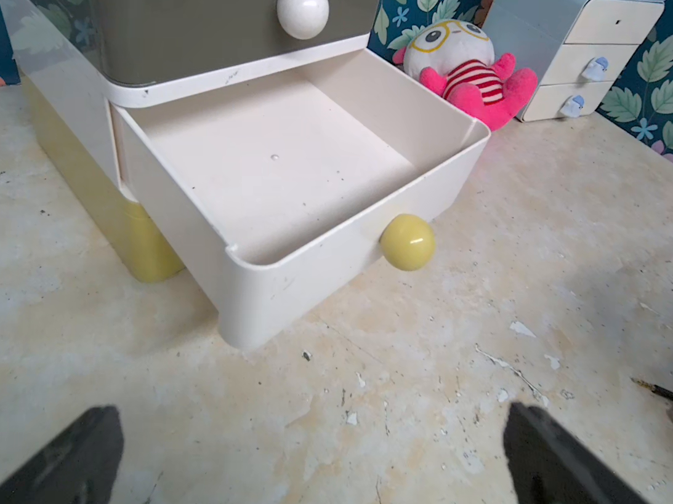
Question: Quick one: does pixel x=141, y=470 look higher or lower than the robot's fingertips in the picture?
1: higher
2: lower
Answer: 2: lower

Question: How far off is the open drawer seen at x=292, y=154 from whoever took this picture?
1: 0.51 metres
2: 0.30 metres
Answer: 2: 0.30 metres

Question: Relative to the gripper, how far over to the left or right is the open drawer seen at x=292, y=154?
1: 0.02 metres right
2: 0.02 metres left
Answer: 2: 0.02 metres left

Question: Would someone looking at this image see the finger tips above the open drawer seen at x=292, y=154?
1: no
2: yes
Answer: 1: no

